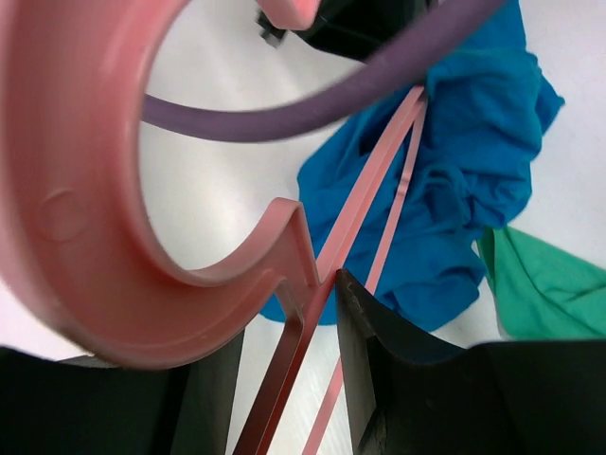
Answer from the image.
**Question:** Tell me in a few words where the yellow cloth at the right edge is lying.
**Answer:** It's green, not yellow; on the white surface.

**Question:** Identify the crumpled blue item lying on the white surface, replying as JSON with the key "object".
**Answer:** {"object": "cloth"}

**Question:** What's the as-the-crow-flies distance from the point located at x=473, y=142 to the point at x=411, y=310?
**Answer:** That's roughly 0.158 m.

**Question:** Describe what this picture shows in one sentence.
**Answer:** A pink plastic hanger-like object with a curved hook is seen close up in front of black gripper fingers, with crumpled blue and green cloths on a white surface behind it.

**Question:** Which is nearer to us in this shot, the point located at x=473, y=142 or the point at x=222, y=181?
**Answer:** The closer one is the point located at x=473, y=142.

